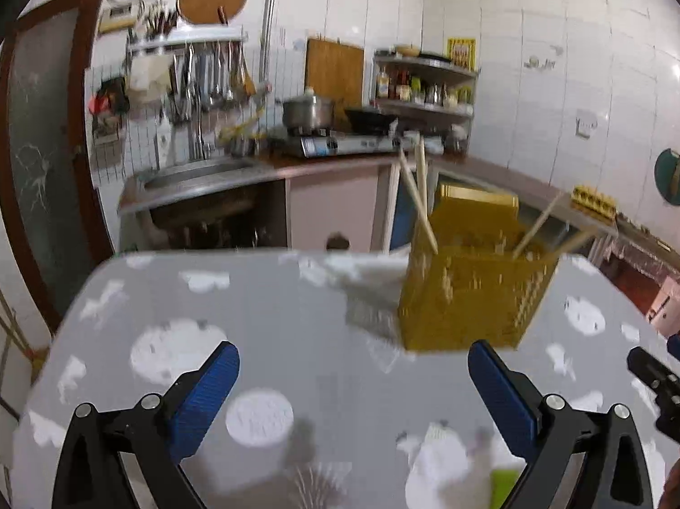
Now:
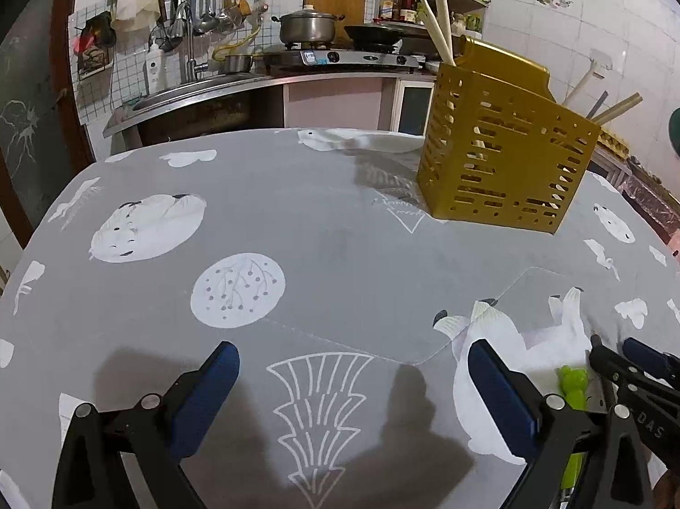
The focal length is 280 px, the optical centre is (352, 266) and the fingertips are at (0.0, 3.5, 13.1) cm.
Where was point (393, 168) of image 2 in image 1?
[377, 302]
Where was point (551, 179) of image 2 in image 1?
[509, 310]
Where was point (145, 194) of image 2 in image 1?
[171, 314]
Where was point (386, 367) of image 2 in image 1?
[362, 472]
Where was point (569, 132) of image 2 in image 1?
[526, 272]
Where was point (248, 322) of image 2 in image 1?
[269, 441]
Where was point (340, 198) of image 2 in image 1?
[333, 340]
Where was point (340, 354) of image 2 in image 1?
[331, 463]
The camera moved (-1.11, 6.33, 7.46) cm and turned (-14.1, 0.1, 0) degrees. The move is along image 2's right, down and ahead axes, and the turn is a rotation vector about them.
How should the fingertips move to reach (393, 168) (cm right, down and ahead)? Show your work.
In image 1: (377, 302)
Lens distortion: too large to triangulate
Estimated depth ~ 28.4 cm
Right of the camera ~ 4.4 cm
Down from the camera ~ -10.5 cm
Offset = (right, down, depth) - fingertips = (4.4, -10.5, 28.4) - (0.0, 3.5, 13.1) = (4.4, -14.0, 15.3) cm
Between the fingers? no
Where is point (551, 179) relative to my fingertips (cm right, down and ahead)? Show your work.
In image 1: (509, 310)
Lens distortion: too large to triangulate
Estimated depth ~ 20.0 cm
Right of the camera ~ 18.3 cm
Down from the camera ~ -8.0 cm
Offset = (right, down, depth) - fingertips = (18.3, -8.0, 20.0) - (0.0, 3.5, 13.1) = (18.3, -11.5, 6.9) cm
Between the fingers? no
